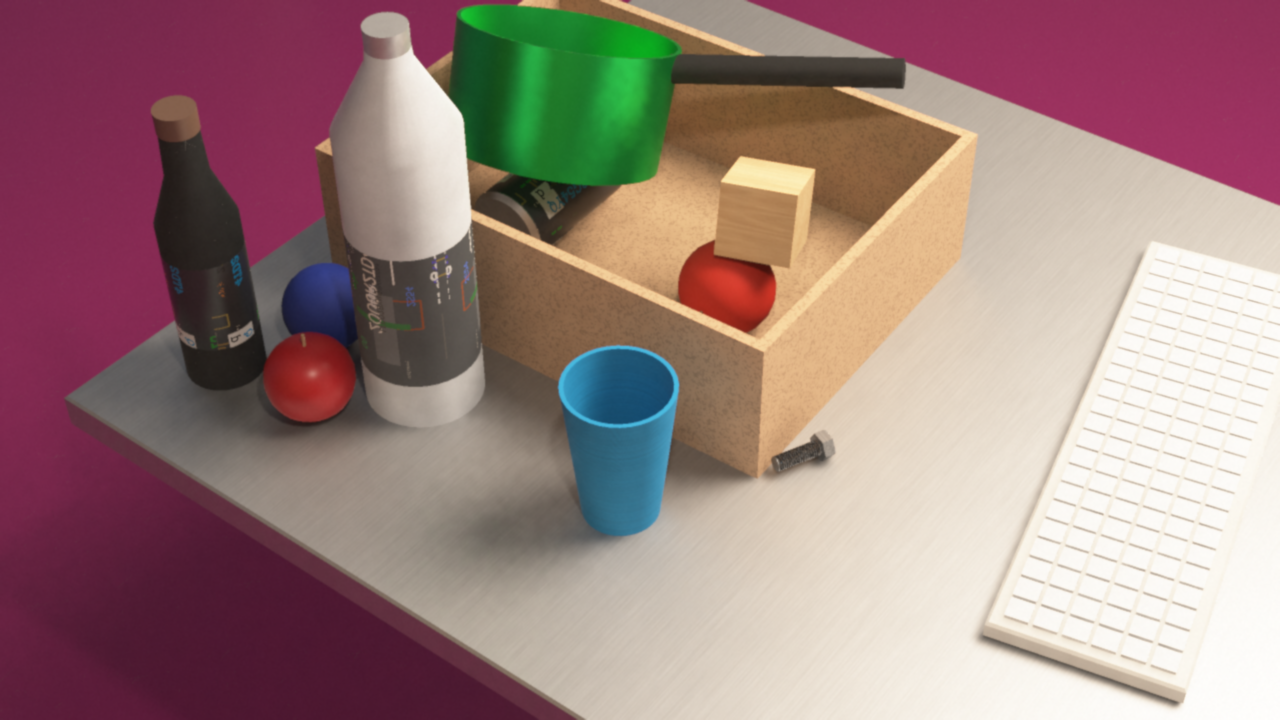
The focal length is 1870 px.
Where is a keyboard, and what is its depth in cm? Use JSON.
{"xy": [1151, 477], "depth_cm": 129.4}
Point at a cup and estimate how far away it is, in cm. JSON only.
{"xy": [619, 452], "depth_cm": 120.8}
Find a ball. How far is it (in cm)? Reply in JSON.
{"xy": [321, 303], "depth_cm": 137.0}
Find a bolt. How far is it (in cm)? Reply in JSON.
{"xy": [806, 451], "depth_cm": 131.5}
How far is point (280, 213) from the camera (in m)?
2.544
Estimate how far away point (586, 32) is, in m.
1.478
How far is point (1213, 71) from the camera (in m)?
2.787
